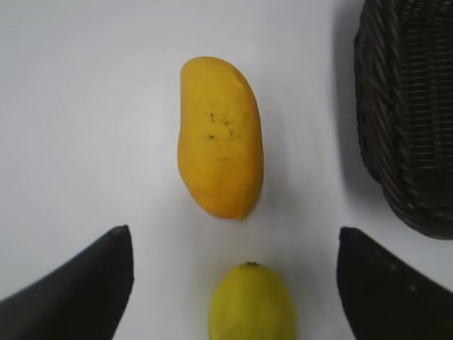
**how much do we shift the wrist sideways to center the fingers on the mango seen at <220, 136>
(Unit: millimetres) A rough figure will do.**
8 mm to the left.

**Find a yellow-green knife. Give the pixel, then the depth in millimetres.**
This photo doesn't show any yellow-green knife.

**Find a paler yellow-green fruit. Give the pixel, then the depth in millimetres.**
<253, 304>, 211 mm

